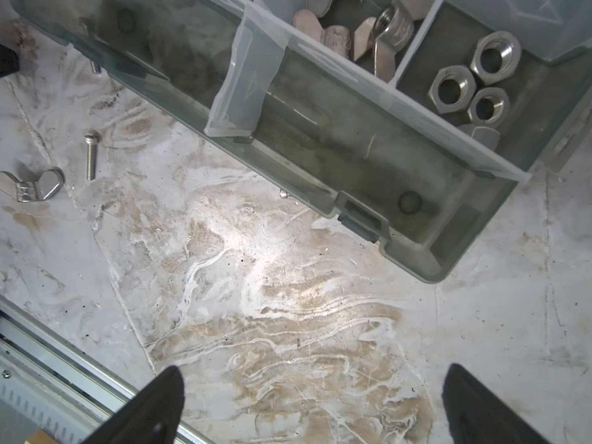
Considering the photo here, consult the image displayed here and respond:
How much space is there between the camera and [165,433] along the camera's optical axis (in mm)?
85

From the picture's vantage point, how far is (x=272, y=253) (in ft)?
0.717

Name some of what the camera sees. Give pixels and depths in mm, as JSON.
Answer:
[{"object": "containers", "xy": [419, 40], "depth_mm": 114}]

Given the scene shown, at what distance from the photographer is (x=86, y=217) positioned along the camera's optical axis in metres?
0.259

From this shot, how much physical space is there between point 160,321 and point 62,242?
118 millimetres

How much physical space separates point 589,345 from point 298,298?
208 mm

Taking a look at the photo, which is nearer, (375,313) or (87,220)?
(375,313)

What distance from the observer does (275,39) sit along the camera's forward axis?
0.154 metres

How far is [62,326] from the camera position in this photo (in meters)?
0.298

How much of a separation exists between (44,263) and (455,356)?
0.386m

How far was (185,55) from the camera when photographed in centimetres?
20.4

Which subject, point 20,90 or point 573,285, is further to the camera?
point 20,90

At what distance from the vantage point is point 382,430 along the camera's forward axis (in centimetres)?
22.4

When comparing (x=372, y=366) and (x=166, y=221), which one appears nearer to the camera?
(x=372, y=366)

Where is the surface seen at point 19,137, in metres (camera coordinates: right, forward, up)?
(-0.246, 0.260, 0.071)

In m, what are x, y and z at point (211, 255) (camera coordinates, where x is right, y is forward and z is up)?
(-0.071, 0.234, -0.027)

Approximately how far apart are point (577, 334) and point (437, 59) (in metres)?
0.199

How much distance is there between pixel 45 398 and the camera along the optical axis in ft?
1.068
